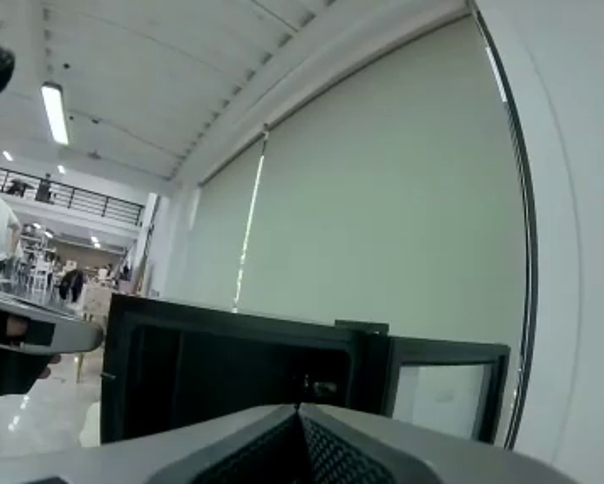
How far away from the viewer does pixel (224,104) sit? Around 2.58m.
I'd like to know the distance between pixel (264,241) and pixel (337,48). roughly 1.40m
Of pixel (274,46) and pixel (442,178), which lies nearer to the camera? The nearer one is pixel (442,178).
